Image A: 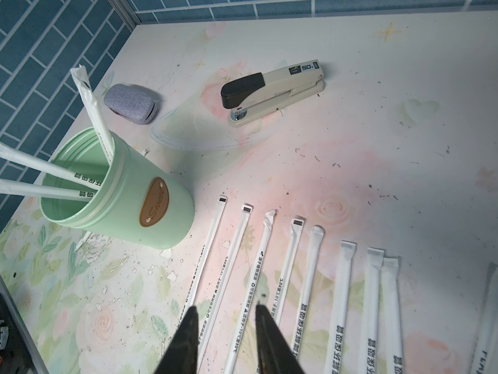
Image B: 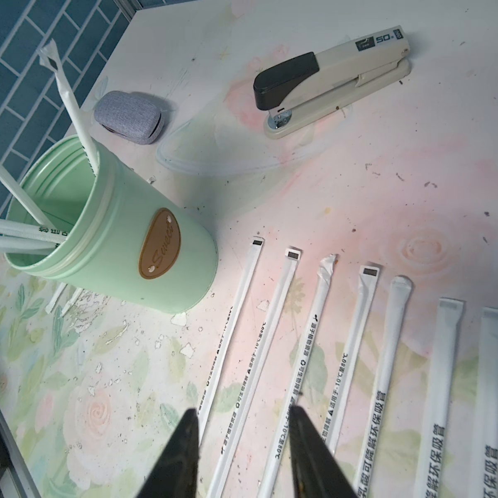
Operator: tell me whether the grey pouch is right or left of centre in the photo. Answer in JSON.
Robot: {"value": "left"}
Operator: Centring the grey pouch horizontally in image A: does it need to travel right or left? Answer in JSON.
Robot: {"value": "right"}
